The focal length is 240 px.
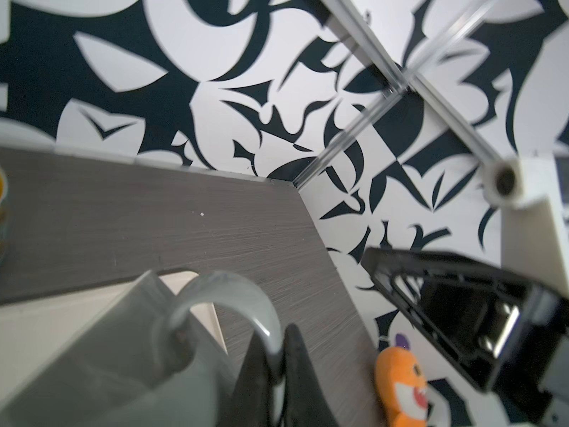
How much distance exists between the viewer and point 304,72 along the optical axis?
518 millimetres

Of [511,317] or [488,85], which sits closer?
[511,317]

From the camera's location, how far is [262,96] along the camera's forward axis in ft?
1.700

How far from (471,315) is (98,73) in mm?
493

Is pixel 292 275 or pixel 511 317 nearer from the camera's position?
pixel 511 317

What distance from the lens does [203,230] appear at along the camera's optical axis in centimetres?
47.5

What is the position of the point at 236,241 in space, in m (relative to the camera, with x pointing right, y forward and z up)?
(-0.106, 0.521, -0.056)

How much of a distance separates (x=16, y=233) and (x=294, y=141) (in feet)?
1.967

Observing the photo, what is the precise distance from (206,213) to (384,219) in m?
0.508

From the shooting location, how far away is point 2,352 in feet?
0.737

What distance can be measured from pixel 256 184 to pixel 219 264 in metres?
0.292

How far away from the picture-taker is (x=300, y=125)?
0.656m

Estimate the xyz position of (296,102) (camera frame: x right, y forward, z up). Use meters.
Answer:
(0.028, 0.583, 0.256)

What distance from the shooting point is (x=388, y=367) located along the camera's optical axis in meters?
0.542

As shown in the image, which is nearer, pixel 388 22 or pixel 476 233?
pixel 388 22

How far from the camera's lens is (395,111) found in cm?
69.5

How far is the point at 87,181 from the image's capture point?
1.199ft

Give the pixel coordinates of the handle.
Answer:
(235, 293)
